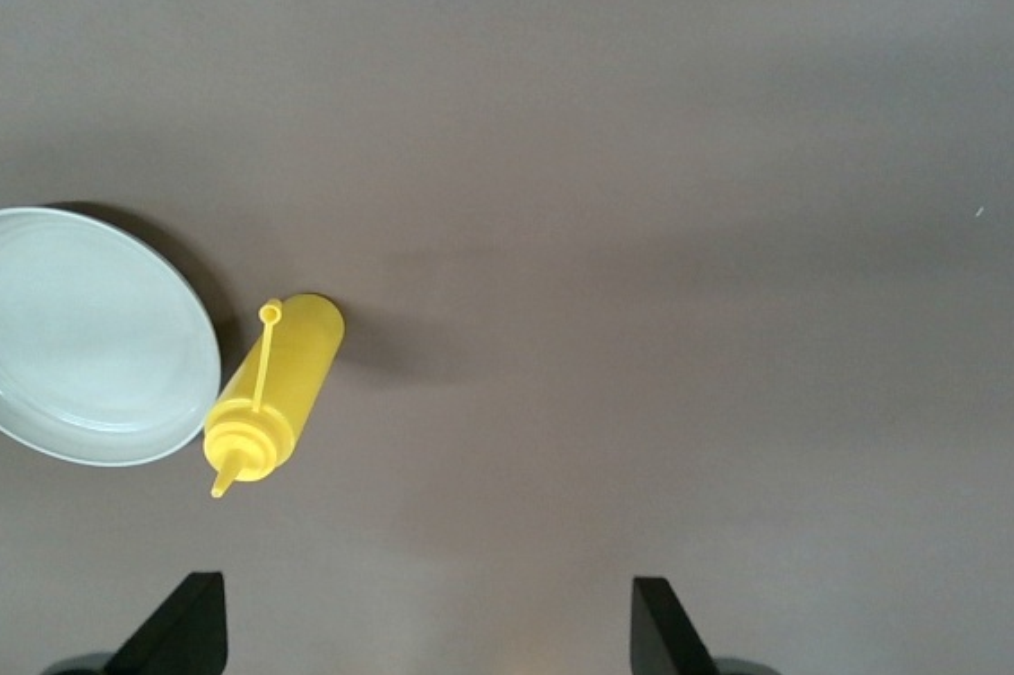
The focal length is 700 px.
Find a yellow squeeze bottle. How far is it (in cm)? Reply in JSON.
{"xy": [253, 426], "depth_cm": 34.2}
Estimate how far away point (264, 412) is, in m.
0.351
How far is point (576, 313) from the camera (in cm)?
47.4
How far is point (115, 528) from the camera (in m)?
0.576
